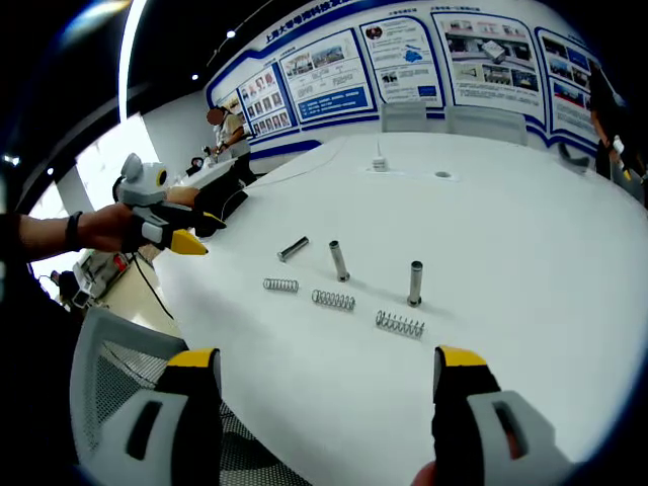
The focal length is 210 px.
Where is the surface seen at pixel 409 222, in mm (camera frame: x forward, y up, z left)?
(337, 48, -136)

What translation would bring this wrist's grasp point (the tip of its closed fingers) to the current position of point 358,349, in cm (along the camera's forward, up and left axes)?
(7.1, -3.8, -2.7)

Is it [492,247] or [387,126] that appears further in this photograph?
[387,126]

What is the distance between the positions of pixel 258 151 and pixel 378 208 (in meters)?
3.825

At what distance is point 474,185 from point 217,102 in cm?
489.6

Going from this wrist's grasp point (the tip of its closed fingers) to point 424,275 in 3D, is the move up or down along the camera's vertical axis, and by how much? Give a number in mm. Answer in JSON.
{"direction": "up", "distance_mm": 31}

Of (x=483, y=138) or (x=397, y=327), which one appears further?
(x=483, y=138)

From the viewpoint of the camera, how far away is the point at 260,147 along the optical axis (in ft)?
11.123

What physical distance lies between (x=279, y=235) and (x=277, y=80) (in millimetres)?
3063

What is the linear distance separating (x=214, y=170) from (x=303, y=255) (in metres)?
1.998

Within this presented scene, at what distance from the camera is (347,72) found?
173.2cm

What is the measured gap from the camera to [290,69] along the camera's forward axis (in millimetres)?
2025

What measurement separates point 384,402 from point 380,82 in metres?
2.442

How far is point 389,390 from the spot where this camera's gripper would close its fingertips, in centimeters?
8.6

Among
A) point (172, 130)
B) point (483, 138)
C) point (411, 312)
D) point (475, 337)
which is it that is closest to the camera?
point (475, 337)

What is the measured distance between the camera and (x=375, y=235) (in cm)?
33.4

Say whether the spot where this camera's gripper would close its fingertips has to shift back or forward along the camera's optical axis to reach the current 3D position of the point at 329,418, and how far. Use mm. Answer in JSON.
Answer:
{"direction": "forward", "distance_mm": 21}

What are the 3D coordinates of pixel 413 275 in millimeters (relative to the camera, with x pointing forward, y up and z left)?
(191, -24, -81)

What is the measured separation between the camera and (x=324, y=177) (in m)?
0.606

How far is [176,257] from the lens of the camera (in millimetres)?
489

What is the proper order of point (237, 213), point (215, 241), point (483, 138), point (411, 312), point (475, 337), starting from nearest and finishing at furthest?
point (475, 337) < point (411, 312) < point (215, 241) < point (237, 213) < point (483, 138)

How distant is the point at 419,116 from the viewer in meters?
1.522

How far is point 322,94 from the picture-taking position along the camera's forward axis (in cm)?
210.6

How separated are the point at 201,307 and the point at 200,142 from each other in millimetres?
4816

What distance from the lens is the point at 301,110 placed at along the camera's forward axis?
2.442 meters

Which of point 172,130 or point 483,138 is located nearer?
point 483,138

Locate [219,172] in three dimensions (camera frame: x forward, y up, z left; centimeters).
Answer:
(183.5, 78.3, 109.1)
